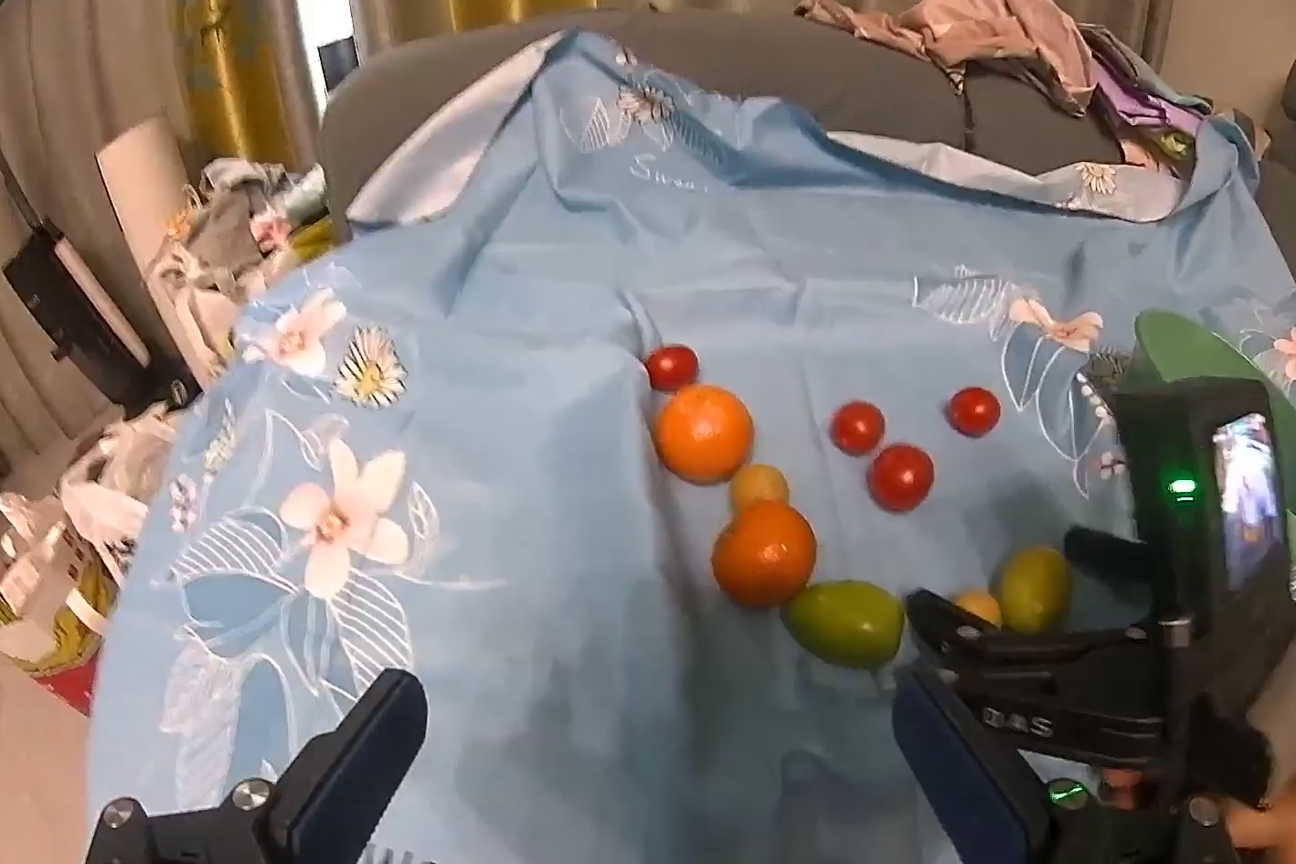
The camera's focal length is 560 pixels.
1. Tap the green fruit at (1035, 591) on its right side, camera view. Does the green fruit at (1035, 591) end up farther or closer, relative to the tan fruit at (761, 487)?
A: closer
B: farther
A: closer
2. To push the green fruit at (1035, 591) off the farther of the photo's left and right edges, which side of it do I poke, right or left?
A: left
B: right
B: right
